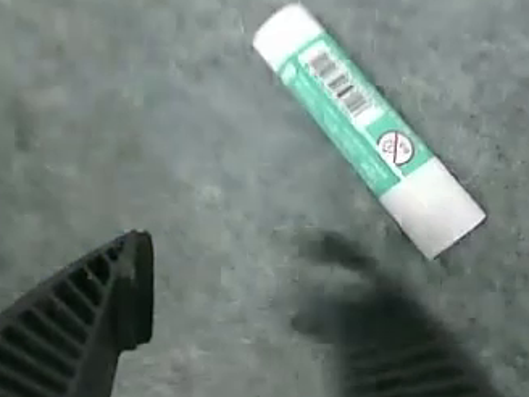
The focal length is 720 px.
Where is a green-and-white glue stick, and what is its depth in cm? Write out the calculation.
Pixel: (368, 131)
Edges: (270, 18), (459, 239)
Apparent size = sqrt((459 - 270)^2 + (239 - 18)^2) = 291 px
True size ≈ 8.4 cm
Depth = focal length * true size / apparent size = 720 * 8.4 / 291 = 20.8 cm
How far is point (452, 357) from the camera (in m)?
0.10
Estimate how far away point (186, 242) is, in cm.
20.6
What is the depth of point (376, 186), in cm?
20.6
